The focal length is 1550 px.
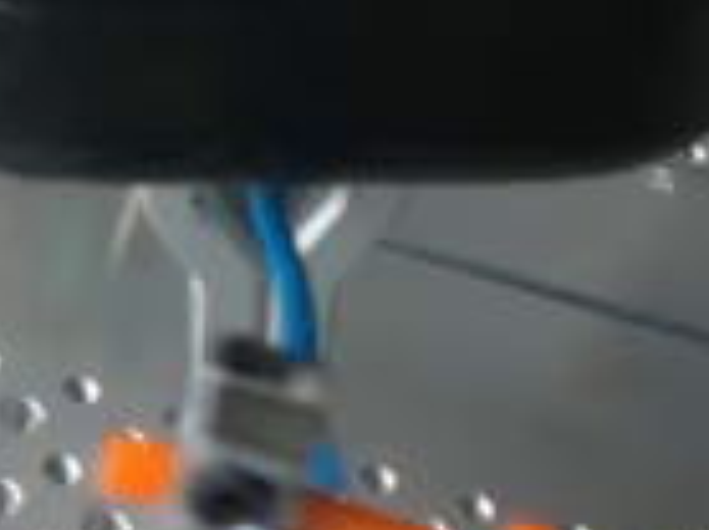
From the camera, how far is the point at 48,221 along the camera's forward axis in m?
0.321

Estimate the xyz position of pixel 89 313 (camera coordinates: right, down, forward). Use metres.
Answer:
(-0.053, 0.010, 0.307)

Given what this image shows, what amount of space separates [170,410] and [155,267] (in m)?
0.040

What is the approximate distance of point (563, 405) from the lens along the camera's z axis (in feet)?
1.106

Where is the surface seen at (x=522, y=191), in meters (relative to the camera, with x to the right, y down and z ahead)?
(0.040, -0.018, 0.386)

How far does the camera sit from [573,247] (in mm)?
377

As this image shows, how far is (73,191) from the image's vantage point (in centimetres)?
33.0

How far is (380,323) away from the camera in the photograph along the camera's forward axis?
335mm

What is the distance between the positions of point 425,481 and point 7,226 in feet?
0.327

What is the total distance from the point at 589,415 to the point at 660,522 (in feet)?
0.090

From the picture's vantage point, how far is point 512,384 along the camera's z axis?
33.7 centimetres

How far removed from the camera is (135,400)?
0.967 feet

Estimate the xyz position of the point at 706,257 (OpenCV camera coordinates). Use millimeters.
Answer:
(84, -2, 392)

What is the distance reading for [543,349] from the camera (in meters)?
0.348

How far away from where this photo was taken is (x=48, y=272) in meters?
0.310

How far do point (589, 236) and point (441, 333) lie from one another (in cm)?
5.9
